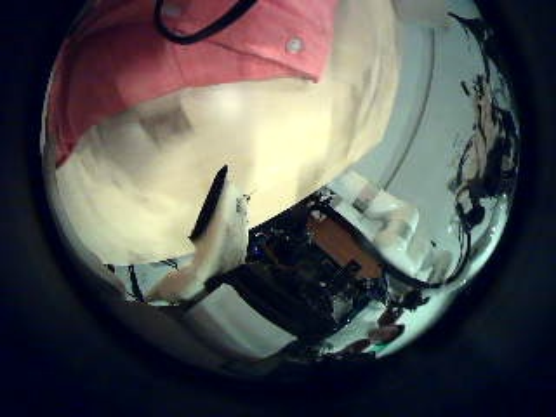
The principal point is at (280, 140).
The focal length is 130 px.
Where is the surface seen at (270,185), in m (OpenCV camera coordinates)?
(-0.015, 0.067, 0.191)

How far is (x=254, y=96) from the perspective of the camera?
0.390 ft

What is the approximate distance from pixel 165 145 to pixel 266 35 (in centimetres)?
11.4

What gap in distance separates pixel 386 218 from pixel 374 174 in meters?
1.002

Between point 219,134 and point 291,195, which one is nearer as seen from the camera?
point 219,134

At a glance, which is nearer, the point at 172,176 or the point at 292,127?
the point at 172,176

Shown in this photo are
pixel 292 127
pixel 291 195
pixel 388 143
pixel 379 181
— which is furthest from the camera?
pixel 379 181

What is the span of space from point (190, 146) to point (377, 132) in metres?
0.580

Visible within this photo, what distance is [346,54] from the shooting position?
6.42 inches

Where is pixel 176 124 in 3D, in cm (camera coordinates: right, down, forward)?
(-8.4, -1.3, 8.9)

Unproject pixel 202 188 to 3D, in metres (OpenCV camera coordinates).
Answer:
(-0.086, 0.053, 0.127)

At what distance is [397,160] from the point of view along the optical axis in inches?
32.82

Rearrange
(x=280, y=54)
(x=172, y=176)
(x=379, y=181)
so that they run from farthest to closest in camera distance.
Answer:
(x=379, y=181) → (x=172, y=176) → (x=280, y=54)

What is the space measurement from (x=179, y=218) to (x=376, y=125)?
0.554 meters

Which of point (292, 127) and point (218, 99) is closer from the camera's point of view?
point (218, 99)

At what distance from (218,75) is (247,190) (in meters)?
0.145

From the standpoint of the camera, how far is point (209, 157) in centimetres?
11.9

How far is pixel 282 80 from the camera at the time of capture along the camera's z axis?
127 mm

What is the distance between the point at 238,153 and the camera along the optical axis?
0.449 feet

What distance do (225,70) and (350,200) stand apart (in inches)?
16.88

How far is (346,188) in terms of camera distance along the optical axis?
356 mm

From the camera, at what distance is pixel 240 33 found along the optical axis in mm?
61

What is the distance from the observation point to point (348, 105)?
0.222m
